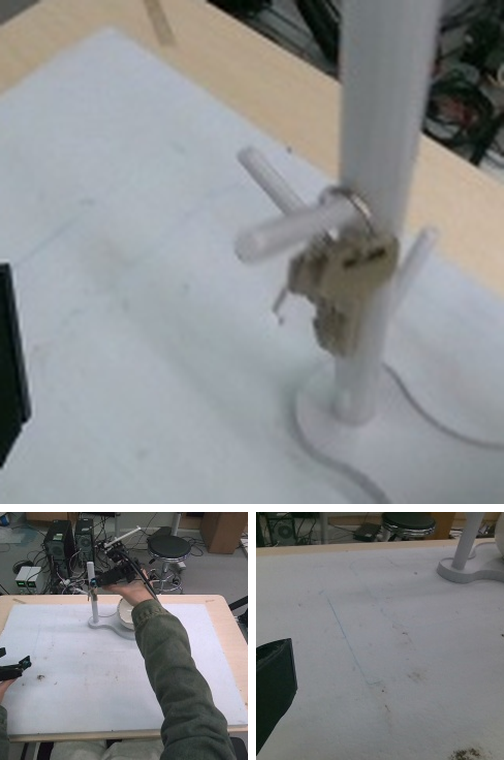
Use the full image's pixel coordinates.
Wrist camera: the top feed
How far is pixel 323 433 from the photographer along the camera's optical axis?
331 mm

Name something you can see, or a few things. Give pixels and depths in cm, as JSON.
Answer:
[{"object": "white stand", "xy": [386, 89], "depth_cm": 14.6}]

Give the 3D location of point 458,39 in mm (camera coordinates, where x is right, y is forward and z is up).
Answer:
(443, 1446, 455)

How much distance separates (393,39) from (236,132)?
0.33 metres

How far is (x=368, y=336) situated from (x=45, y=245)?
0.24 metres

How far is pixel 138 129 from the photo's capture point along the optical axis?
46.9cm

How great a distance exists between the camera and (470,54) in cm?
138.0

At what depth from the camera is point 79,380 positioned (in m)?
0.37

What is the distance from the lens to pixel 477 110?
1294mm

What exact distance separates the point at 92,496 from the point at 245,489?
0.08m

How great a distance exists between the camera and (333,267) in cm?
18.7

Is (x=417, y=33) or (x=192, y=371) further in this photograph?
(x=192, y=371)

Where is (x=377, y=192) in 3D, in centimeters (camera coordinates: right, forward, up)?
(3.2, 17.5, 1.5)

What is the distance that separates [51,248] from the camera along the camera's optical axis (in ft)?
1.38

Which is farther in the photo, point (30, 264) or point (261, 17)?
point (261, 17)

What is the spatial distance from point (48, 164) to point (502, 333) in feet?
1.00

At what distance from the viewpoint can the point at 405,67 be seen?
0.462 feet

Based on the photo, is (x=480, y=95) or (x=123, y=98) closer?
(x=123, y=98)
